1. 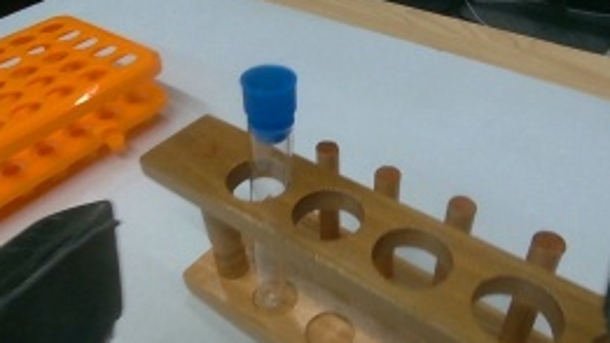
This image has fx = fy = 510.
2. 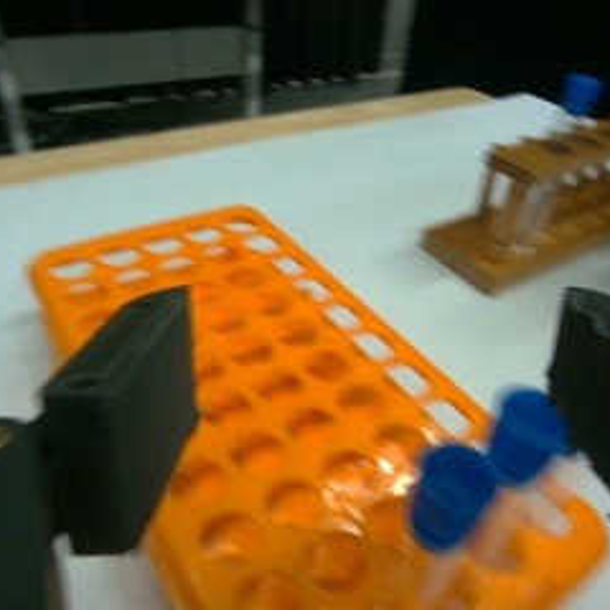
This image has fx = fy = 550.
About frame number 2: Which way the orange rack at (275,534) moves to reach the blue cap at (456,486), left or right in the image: right.
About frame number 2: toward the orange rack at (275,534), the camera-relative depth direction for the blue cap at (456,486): farther
